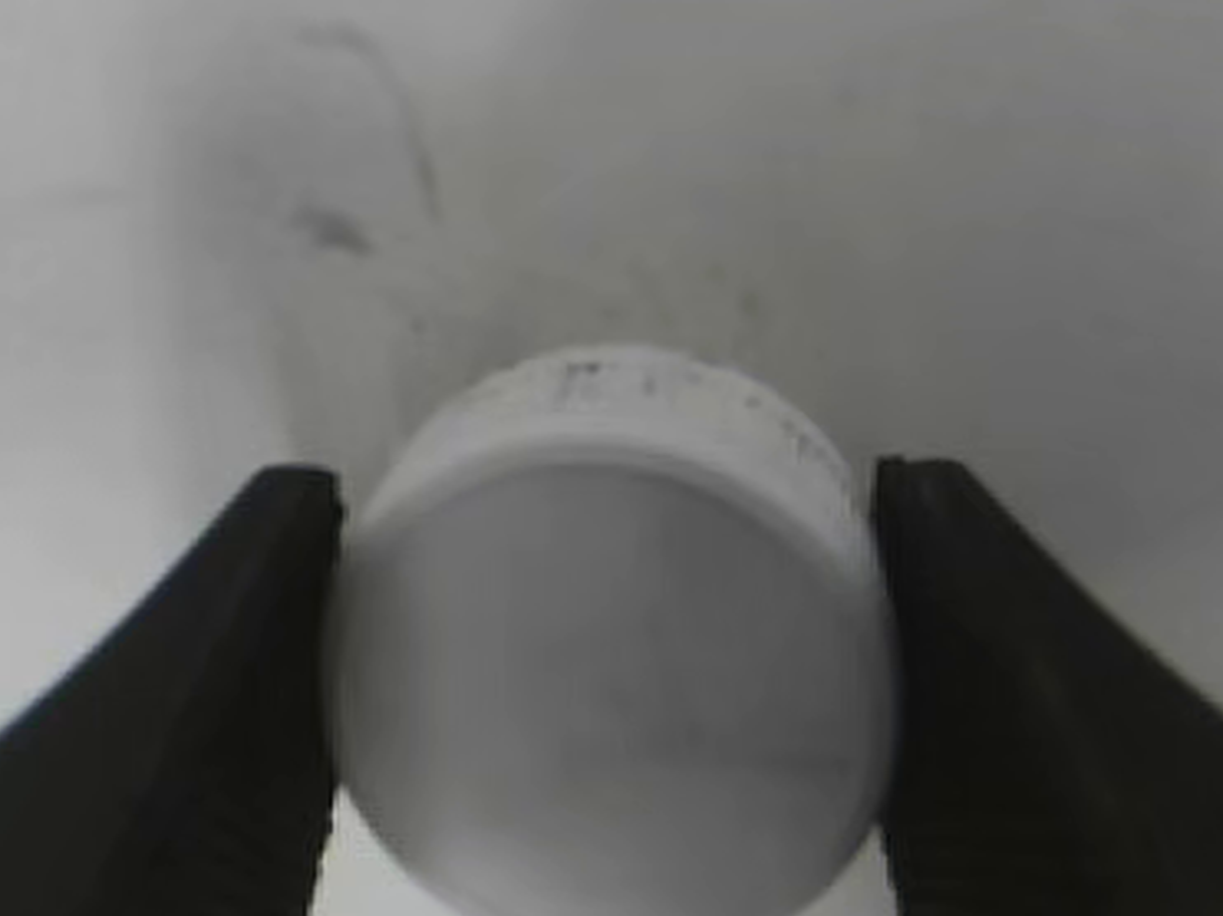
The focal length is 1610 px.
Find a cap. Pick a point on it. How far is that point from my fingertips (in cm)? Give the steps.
Where the fingertips would meet: pixel (612, 586), depth ≈ 12.1 cm
Cap: pixel (614, 654), depth ≈ 10.6 cm
Ahead = object depth − fingertip depth = 10.6 − 12.1 = -1.5 cm
Right of the fingertips ≈ 0.0 cm
Down from the fingertips ≈ 0.1 cm
Total distance = √(ahead² + right² + down²) = √((-1.5)² + 0.0² + 0.1²) = 1.5 cm
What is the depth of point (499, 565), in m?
0.11
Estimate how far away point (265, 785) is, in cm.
9.5
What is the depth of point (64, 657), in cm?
13.8
